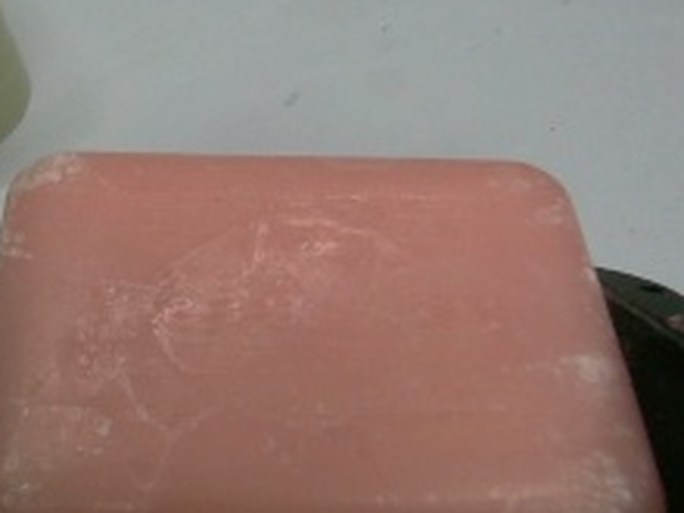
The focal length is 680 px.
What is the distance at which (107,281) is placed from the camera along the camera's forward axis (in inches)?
2.89

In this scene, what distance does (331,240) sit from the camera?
0.266 feet

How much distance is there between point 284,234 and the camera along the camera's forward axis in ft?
0.264

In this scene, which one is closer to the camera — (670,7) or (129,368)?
(129,368)

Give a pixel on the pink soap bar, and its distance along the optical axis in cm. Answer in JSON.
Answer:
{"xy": [303, 365], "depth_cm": 7.3}

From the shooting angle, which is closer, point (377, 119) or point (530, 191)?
point (530, 191)

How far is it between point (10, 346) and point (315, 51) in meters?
0.128

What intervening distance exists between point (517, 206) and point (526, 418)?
0.027 metres

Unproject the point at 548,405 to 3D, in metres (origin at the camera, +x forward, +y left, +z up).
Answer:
(0.076, -0.021, -0.016)

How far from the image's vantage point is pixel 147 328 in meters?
0.071

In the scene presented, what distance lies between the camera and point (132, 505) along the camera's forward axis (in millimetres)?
62

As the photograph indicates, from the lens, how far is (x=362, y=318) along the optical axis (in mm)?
77

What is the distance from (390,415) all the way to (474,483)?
0.033ft

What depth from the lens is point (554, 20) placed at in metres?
0.197

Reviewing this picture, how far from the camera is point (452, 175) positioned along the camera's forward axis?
0.090 metres

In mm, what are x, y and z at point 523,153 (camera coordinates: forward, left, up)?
(171, -42, 24)

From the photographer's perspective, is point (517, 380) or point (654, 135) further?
point (654, 135)
